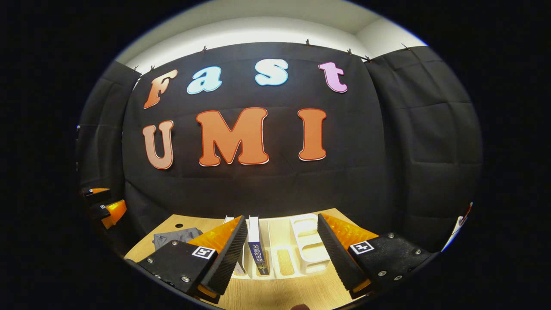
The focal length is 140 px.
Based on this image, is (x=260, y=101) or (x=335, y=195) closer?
(x=260, y=101)

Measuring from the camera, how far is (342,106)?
24.91 inches

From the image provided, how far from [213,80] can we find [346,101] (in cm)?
71.7

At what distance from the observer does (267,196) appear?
28.18 inches

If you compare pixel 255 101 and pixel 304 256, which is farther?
pixel 255 101

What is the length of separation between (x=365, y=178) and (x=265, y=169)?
62.7cm

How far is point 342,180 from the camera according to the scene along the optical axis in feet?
2.410

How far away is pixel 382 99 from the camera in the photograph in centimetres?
58.0

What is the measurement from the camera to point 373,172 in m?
0.730

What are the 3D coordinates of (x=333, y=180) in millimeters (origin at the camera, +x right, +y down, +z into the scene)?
(328, 140, 730)

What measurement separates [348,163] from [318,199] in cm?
29.9

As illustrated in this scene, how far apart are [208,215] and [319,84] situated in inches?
42.75

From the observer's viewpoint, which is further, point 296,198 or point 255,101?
point 296,198

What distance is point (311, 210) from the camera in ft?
2.516

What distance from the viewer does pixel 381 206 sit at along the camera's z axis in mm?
699

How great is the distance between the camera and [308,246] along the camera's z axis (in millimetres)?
314

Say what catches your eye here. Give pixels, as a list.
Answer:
- counter (275,292)

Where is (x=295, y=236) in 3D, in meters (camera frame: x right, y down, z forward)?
(0.060, 0.268, 0.355)
